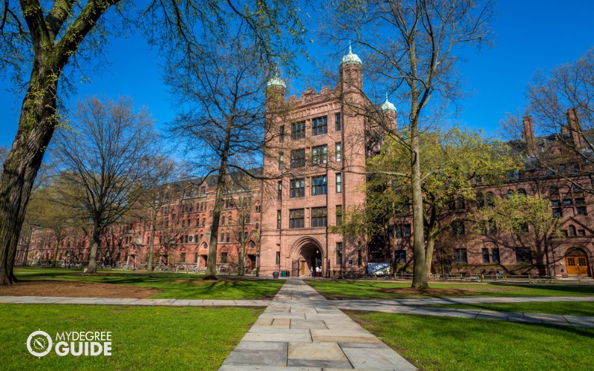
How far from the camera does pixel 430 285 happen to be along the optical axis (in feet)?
72.8

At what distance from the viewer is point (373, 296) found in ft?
44.1

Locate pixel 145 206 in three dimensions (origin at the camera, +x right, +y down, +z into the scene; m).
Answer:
(-15.77, 2.20, 33.75)

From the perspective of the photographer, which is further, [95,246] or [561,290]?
[95,246]

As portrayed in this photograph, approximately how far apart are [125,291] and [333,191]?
2767 cm

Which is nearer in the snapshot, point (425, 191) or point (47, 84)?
point (47, 84)

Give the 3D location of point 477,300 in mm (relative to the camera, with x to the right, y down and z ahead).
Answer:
(6593, 4228, 11898)

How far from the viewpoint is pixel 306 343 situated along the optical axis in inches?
198

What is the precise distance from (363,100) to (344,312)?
13.4 meters

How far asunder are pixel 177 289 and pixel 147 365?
11.5 metres

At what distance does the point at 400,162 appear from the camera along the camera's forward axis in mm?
25844

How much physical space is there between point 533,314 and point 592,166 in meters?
34.1

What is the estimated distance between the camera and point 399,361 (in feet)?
13.6

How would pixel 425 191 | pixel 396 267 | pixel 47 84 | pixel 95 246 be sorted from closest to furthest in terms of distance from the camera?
pixel 47 84
pixel 425 191
pixel 95 246
pixel 396 267

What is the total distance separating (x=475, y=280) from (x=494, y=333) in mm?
29693

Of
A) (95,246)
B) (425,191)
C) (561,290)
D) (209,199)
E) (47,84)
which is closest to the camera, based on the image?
(47,84)

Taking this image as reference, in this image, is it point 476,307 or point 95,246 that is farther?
point 95,246

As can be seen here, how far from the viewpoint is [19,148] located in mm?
10320

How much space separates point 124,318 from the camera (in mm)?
6715

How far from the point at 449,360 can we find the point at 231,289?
39.9ft

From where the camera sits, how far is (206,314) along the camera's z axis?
7828mm

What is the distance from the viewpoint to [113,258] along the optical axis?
69.8 metres

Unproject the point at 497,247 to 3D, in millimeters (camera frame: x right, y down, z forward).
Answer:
(22901, 7096, 37188)
